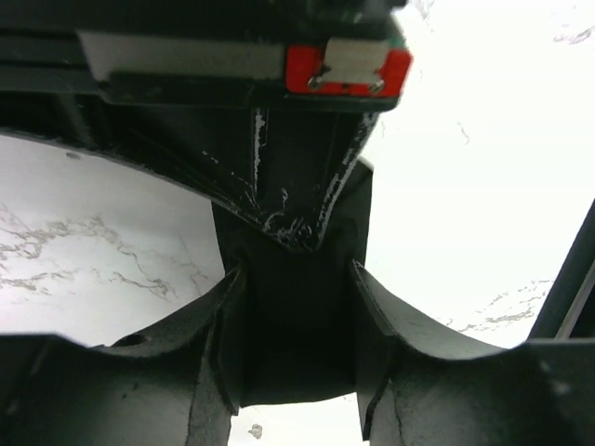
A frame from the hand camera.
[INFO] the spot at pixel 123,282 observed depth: 6.5 in
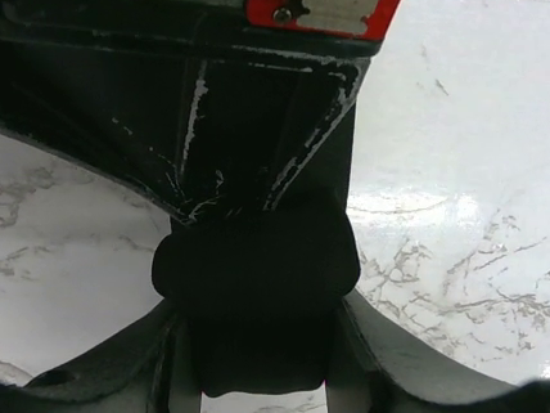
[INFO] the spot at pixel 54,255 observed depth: 6.1 in
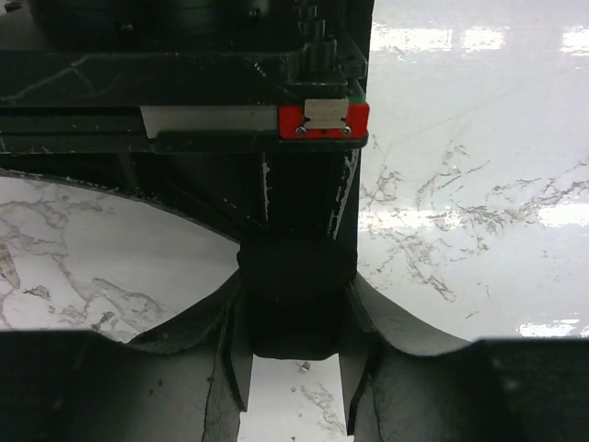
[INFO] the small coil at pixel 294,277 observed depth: 4.6 in
